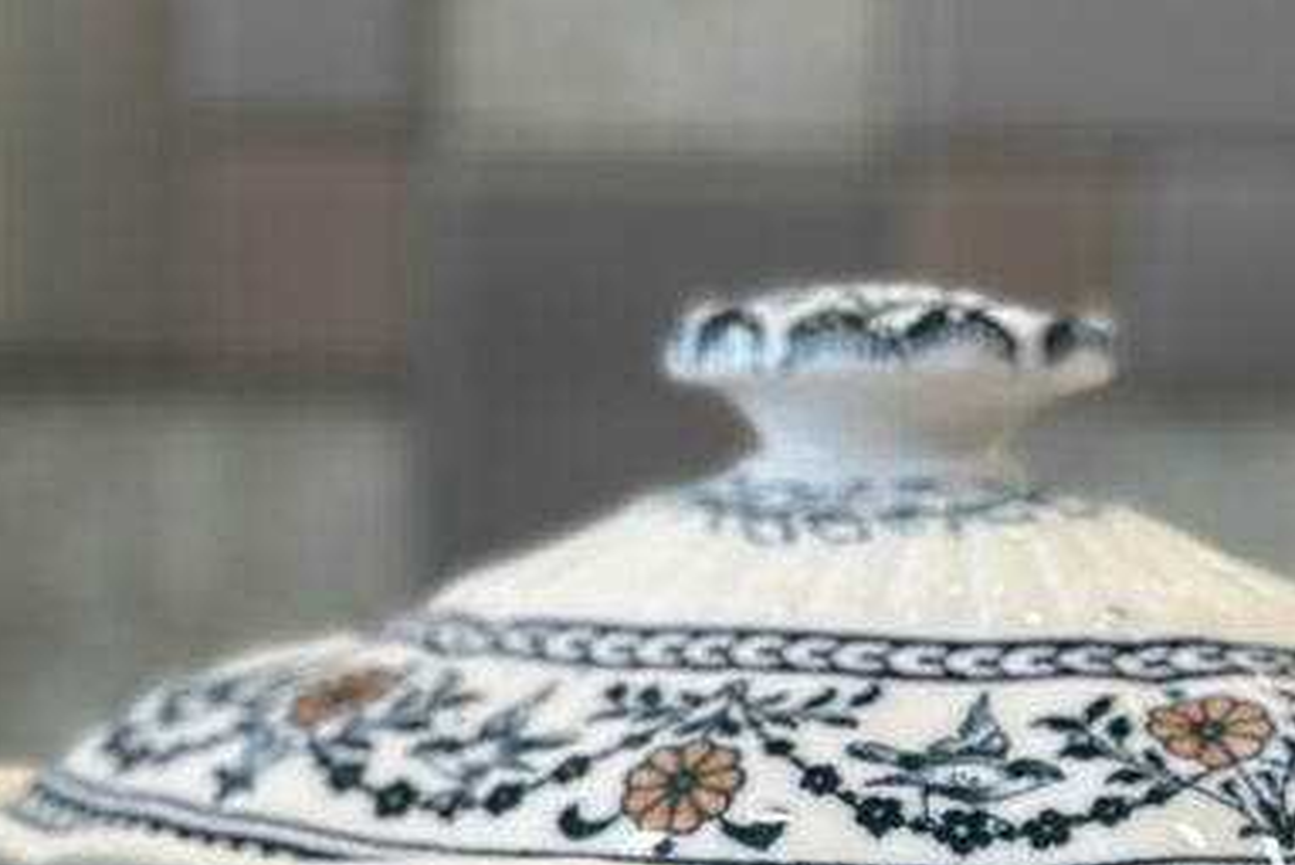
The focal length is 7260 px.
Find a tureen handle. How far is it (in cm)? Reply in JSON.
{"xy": [886, 374], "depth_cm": 63.2}
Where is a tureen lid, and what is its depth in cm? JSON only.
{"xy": [879, 690], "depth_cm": 61.0}
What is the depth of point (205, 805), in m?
0.622
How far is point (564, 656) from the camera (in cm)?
62.2
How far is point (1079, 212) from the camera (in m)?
0.841
